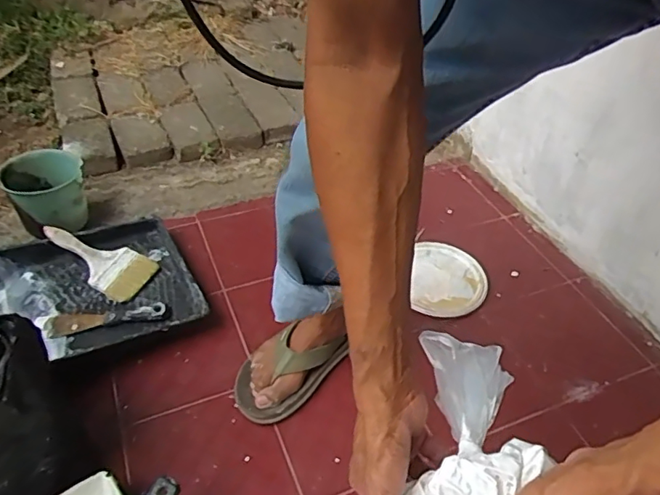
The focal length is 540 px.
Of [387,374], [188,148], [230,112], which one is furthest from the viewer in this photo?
[230,112]

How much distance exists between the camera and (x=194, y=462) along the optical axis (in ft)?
2.418

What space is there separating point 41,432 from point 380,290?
46.0cm

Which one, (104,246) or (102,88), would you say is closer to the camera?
(104,246)

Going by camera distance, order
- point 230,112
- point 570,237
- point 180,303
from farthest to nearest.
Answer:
point 230,112 > point 570,237 > point 180,303

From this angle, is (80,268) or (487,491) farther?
(80,268)

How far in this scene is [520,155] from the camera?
1.151 metres

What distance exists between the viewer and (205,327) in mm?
908

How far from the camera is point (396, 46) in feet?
0.998

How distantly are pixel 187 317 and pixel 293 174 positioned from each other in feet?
1.533

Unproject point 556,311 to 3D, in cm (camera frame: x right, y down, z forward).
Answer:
(40.6, 11.4, 97.5)

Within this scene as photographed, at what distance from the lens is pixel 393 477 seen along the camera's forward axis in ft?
1.219

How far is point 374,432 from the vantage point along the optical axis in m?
0.371

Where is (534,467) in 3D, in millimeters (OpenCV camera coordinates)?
(132, 142, 353)

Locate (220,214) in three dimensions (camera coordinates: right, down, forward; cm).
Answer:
(-22.6, -6.8, 111.9)

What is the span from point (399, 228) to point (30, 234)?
0.947m

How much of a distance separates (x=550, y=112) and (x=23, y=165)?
1.028 metres

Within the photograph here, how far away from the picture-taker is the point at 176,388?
82.3cm

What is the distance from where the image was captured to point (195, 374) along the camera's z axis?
0.837m

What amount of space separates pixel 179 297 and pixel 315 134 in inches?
25.29

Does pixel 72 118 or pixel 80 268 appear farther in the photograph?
pixel 72 118

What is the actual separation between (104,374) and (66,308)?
160 millimetres

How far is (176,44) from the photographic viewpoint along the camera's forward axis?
5.403 feet
